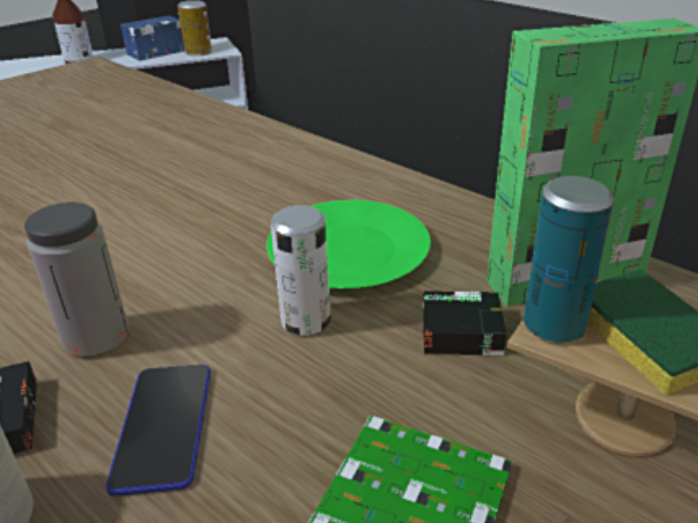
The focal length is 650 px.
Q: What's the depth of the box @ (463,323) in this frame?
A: 66.1 cm
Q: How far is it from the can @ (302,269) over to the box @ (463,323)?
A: 17.3 cm
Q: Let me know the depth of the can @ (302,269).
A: 64.6 cm
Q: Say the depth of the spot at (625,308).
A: 52.8 cm
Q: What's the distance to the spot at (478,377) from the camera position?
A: 63.9 cm
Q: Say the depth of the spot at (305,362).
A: 66.6 cm
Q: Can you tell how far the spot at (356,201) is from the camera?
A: 90.2 cm
